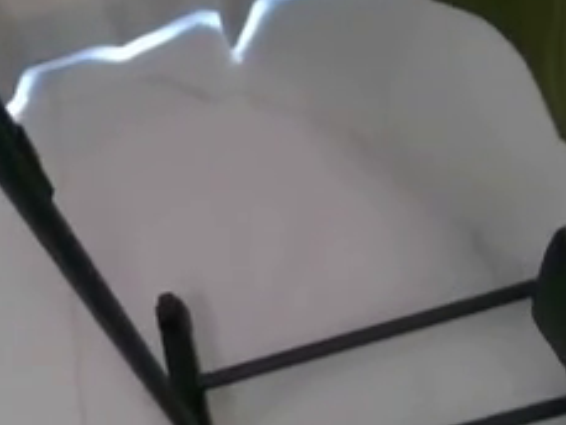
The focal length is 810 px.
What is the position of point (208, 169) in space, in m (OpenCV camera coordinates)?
(-0.108, -0.060, 1.158)

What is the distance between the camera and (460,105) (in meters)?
1.156

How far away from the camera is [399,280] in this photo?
3.295ft

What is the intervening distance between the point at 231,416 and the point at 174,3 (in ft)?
2.334

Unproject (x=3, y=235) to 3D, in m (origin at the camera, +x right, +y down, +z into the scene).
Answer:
(-0.411, 0.034, 1.143)

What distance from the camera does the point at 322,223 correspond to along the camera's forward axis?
1.073 meters

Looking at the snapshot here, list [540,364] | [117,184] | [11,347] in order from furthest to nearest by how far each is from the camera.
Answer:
[117,184]
[11,347]
[540,364]

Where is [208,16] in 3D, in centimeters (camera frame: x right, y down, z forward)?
(-12.4, -31.7, 133.0)

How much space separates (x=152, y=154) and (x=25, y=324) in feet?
1.044

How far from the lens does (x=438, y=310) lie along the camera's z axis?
3.163ft

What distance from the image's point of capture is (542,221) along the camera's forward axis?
3.346 ft

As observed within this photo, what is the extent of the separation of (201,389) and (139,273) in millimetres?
207

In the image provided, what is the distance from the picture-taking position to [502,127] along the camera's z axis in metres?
1.121

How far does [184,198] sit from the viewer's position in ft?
3.714

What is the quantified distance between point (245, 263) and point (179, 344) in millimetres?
151

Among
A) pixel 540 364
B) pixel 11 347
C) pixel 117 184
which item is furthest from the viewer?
pixel 117 184

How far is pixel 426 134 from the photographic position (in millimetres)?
1133

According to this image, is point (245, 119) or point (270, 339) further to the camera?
point (245, 119)

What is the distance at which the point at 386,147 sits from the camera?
1.133 m

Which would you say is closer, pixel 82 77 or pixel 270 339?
pixel 270 339

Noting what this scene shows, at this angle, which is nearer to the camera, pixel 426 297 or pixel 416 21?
pixel 426 297

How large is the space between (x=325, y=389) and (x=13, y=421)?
390 millimetres

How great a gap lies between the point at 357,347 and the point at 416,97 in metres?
0.398
